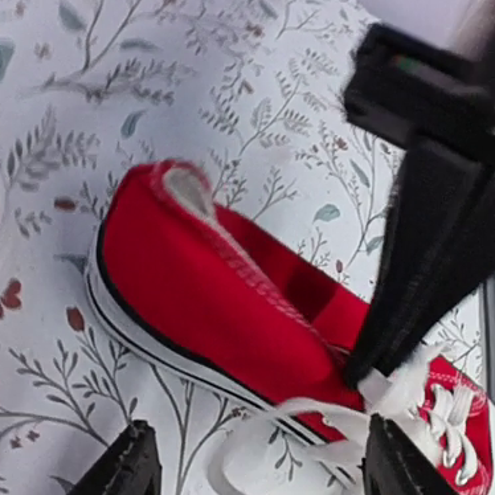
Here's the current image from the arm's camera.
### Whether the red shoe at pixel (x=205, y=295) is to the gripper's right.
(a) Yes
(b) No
b

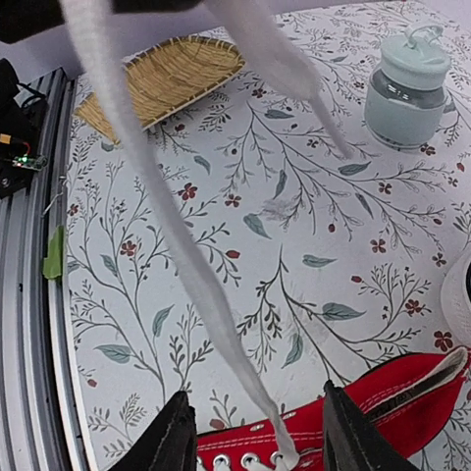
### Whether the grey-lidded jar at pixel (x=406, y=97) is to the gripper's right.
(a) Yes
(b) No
a

